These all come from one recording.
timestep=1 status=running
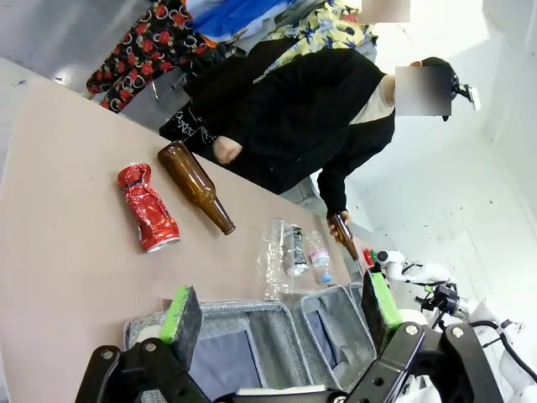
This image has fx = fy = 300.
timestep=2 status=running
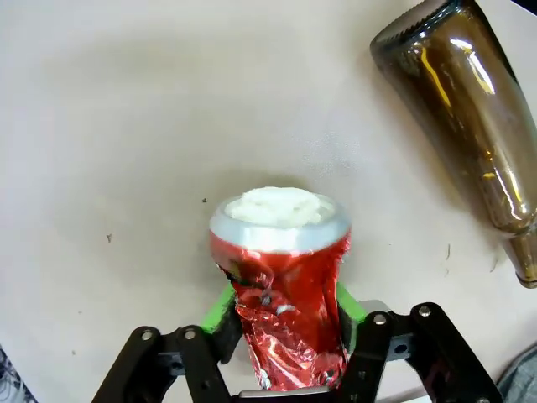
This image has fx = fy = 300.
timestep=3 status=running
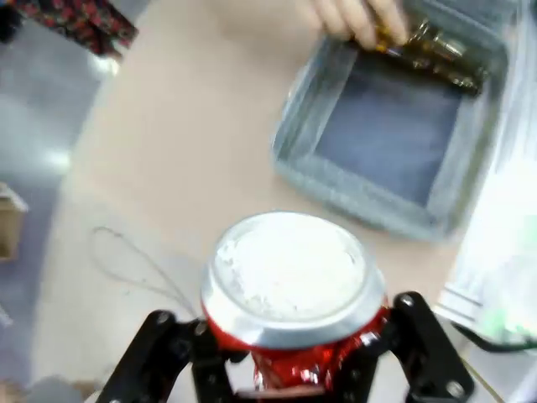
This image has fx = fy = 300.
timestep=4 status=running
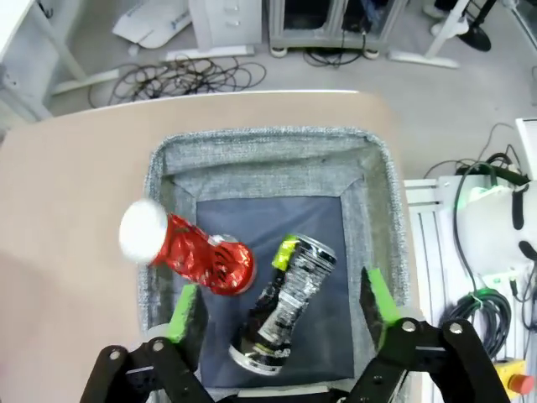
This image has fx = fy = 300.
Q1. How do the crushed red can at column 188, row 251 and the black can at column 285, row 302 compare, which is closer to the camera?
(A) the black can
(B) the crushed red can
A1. (B) the crushed red can

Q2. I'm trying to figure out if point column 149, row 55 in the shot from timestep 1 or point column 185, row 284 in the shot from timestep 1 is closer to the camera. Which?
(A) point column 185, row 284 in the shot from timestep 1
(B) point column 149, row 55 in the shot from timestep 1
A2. (A) point column 185, row 284 in the shot from timestep 1

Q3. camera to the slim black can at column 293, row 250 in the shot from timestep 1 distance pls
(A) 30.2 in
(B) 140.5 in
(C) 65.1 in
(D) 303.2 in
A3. (A) 30.2 in

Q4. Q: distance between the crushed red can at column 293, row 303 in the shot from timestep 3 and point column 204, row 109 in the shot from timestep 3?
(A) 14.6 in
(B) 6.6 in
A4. (A) 14.6 in

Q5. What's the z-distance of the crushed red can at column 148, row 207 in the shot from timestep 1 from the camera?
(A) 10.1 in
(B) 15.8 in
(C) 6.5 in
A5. (B) 15.8 in

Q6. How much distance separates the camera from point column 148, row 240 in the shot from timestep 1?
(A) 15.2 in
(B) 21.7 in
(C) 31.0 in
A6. (A) 15.2 in

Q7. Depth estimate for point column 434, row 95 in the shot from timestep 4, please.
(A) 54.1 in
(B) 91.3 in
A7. (A) 54.1 in

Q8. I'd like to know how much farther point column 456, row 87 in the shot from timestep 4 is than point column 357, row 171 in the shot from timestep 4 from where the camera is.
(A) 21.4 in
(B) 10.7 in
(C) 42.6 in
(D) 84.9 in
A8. (C) 42.6 in

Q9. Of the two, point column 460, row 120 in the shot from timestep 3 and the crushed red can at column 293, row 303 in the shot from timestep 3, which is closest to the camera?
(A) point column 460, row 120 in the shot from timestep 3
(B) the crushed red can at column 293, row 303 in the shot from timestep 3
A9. (B) the crushed red can at column 293, row 303 in the shot from timestep 3

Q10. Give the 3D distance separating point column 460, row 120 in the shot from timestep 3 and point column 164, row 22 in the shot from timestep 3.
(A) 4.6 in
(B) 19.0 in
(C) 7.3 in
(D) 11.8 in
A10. (B) 19.0 in

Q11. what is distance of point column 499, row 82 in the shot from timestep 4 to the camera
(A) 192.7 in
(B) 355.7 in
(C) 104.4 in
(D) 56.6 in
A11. (D) 56.6 in

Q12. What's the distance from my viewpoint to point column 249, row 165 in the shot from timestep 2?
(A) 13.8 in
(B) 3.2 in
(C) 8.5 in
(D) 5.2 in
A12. (D) 5.2 in

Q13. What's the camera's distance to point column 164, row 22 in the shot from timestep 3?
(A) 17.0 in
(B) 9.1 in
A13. (A) 17.0 in

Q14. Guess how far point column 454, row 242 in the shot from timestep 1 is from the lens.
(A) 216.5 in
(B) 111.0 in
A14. (B) 111.0 in

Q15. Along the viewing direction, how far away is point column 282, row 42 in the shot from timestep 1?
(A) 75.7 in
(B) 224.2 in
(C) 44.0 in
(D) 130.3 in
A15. (C) 44.0 in

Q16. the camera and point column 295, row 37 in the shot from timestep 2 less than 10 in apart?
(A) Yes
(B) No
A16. (A) Yes

